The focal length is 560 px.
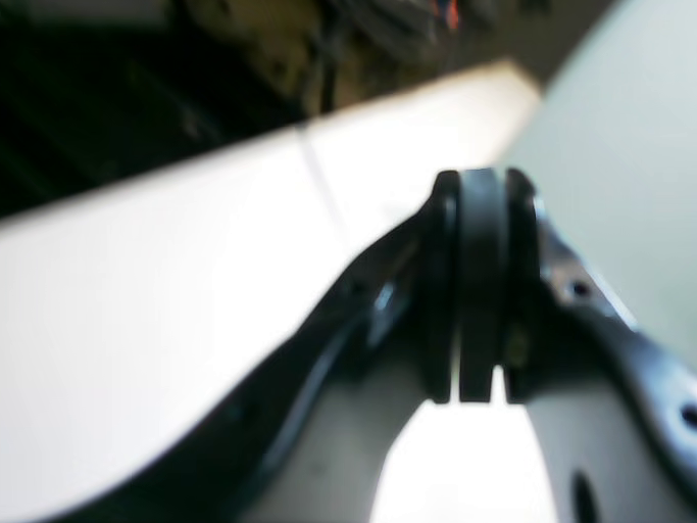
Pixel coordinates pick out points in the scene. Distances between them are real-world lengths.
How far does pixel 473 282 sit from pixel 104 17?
1.805 feet

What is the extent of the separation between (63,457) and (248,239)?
224mm

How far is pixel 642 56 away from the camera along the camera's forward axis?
53.1 cm

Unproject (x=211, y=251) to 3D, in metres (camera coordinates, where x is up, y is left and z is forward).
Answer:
(0.009, 0.108, 0.494)

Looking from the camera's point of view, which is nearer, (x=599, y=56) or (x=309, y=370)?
(x=309, y=370)

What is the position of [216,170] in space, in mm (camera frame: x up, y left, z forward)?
(88, 121, 566)

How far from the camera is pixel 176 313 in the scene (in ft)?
1.450

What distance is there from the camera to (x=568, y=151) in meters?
0.594

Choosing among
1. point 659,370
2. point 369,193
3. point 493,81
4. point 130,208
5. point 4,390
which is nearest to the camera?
point 659,370

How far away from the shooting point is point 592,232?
23.98 inches

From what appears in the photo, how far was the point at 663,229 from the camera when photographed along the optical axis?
1.864 feet

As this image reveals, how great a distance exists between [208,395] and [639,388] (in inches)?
14.87

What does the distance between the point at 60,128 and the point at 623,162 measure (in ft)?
2.535

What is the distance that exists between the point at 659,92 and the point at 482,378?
568 millimetres

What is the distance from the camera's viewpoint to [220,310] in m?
0.459

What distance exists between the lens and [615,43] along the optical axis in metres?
0.541

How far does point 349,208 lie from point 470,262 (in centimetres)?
52.5

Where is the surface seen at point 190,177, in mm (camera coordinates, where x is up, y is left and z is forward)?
(78, 139, 545)

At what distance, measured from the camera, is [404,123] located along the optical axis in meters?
0.826

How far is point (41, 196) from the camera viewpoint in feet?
2.570

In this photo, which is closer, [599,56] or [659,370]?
[659,370]

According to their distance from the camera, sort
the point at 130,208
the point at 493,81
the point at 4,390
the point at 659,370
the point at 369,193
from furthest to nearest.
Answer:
the point at 493,81, the point at 369,193, the point at 130,208, the point at 4,390, the point at 659,370

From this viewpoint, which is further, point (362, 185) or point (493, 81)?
point (493, 81)
